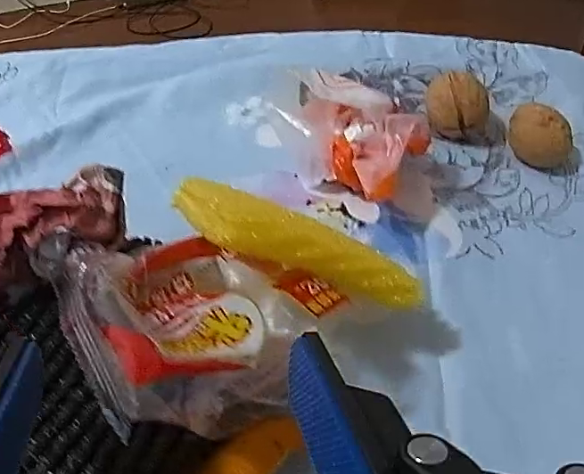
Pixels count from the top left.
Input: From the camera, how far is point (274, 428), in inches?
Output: 6
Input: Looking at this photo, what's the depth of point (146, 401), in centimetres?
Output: 11
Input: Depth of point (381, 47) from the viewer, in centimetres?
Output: 32
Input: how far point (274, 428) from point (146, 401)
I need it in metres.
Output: 0.06
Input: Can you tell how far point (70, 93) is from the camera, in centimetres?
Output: 30
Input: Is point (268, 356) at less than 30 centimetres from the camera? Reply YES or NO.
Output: YES
